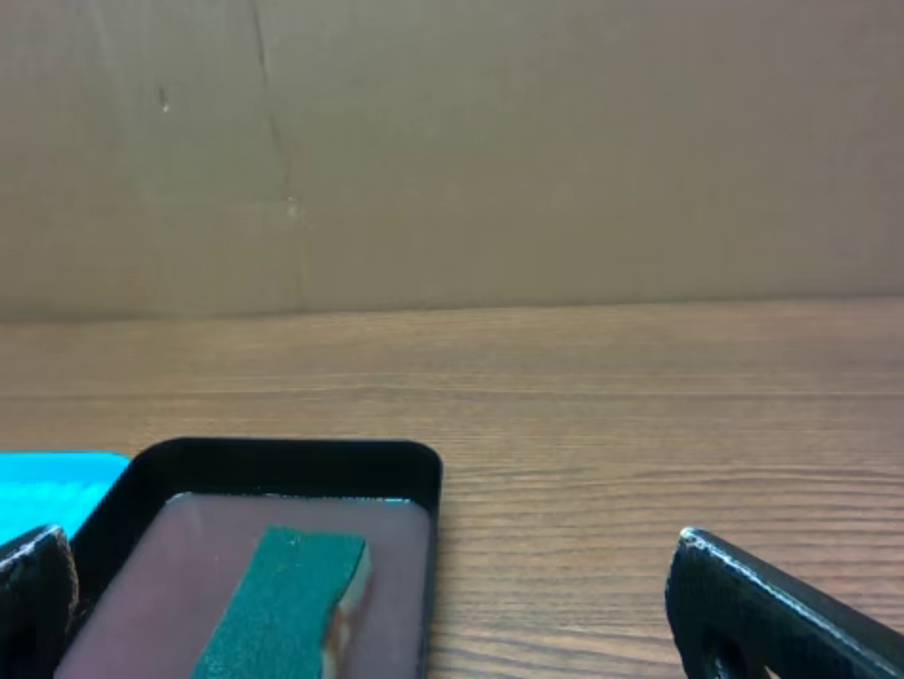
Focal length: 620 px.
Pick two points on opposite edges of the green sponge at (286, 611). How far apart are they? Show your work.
True size ≈ 5.7 cm
Edge pixels: (234, 593), (348, 633)
Apparent size = sqrt((348 - 234)^2 + (633 - 593)^2) = 121 px
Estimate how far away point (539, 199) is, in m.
0.571
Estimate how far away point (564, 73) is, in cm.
51.6
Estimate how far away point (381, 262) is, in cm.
62.4
